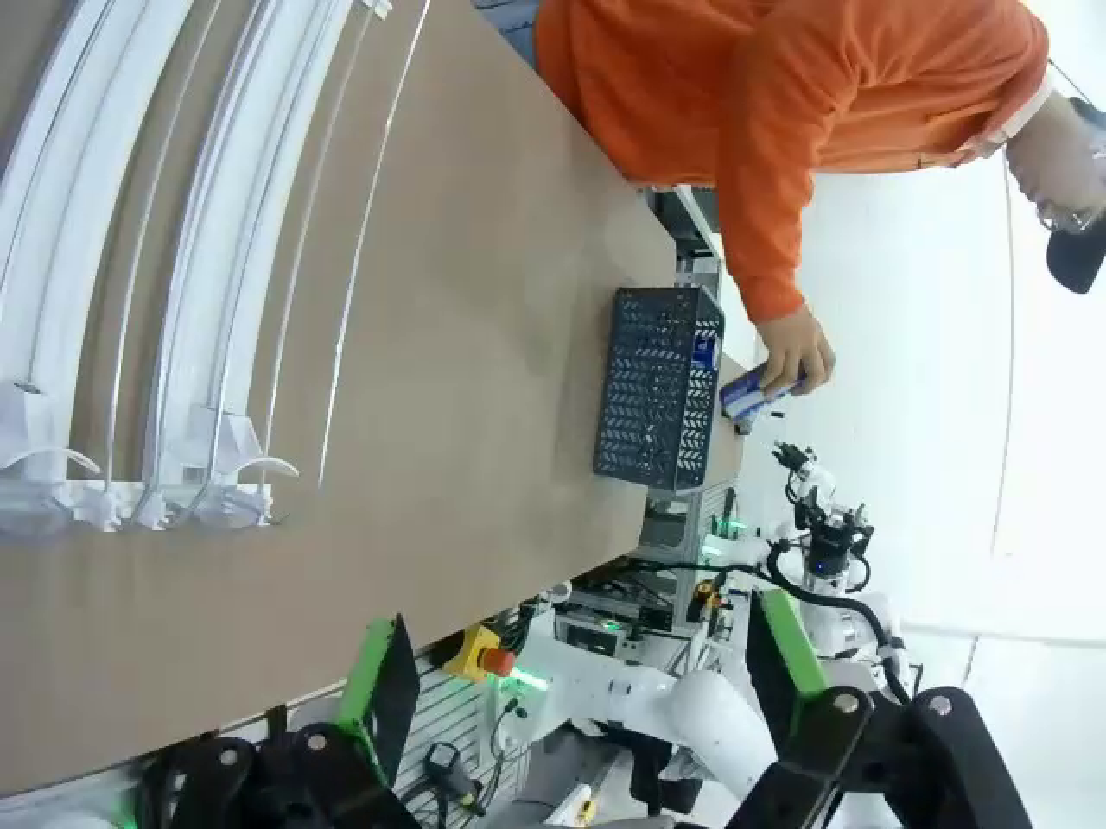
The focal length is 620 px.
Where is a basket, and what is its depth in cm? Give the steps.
Location: (657, 389)
Edges: (648, 486), (671, 289)
Span in pixels = sqrt((671 - 648)^2 + (486 - 289)^2) = 198 px
True span ≈ 27.9 cm
Depth = focal length * true span / span in pixels = 620 * 27.9 / 198 = 87.4 cm
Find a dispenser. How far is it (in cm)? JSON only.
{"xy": [215, 259], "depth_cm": 30.3}
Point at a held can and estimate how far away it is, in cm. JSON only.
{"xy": [752, 394], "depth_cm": 73.6}
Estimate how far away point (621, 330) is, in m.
0.885
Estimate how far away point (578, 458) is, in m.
0.843
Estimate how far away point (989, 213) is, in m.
3.774
